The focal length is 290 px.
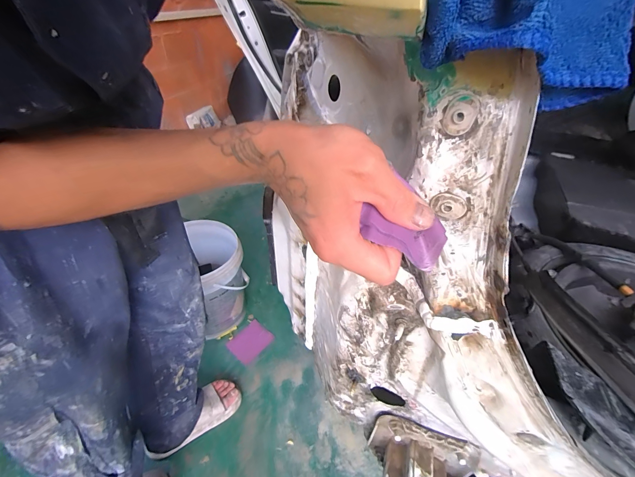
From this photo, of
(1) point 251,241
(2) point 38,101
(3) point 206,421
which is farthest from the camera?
(1) point 251,241

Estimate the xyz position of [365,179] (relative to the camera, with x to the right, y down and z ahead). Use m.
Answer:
(0.028, -0.034, 0.168)

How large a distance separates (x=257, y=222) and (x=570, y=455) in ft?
5.29

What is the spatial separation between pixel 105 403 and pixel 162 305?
159 millimetres

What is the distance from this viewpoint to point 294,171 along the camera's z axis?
6.77 inches

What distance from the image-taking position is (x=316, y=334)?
1.535 feet

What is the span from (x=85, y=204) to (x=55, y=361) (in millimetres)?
270

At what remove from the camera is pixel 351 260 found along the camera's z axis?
0.586ft

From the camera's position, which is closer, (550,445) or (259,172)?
(259,172)

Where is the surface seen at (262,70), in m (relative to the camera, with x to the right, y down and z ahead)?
(-0.304, -0.920, 1.574)

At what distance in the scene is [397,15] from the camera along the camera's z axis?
11.7 centimetres

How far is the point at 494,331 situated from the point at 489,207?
0.09m

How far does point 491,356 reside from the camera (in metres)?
0.22

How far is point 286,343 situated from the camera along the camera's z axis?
3.393 ft

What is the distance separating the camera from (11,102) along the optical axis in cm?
13.8

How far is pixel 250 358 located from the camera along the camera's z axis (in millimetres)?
1002

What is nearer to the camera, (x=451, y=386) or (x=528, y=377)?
(x=528, y=377)

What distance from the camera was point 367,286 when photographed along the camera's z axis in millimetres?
292

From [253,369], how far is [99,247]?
74.9 centimetres

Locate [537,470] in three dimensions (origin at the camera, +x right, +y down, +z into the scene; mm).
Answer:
(181, 192, 237)

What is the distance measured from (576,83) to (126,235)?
17.12 inches

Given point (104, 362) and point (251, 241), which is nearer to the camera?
point (104, 362)

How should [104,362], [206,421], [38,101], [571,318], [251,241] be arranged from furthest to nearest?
[251,241] > [206,421] > [104,362] > [571,318] > [38,101]
